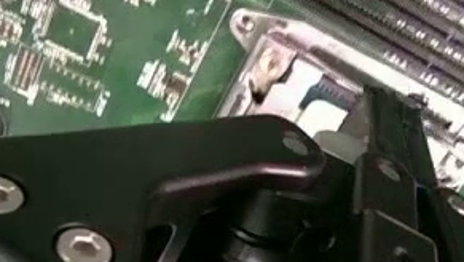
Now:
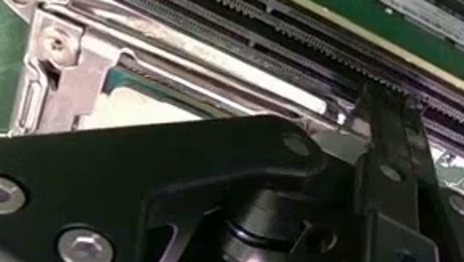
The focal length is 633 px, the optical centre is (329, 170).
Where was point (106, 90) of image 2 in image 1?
[301, 105]
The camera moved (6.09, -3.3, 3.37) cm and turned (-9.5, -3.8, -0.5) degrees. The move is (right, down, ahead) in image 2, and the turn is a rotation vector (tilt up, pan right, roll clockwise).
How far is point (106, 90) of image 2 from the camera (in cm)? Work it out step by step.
Match in image 1: (301, 105)
Lens distortion: small
Without the rotation = (301, 105) rotated by (9.5, 3.8, 0.5) degrees = (344, -4)
Disparity in x = 344 - 106 = 238 px
Pixels from centre = 344 - 329 = 15 px
Depth = (focal length * move right - pixels from centre * move ahead) / disparity = (633 * 6.09 - 15 * 3.37) / 238 = (3854.97 - 50.55) / 238 = 3804.42 / 238 = 16.0 cm
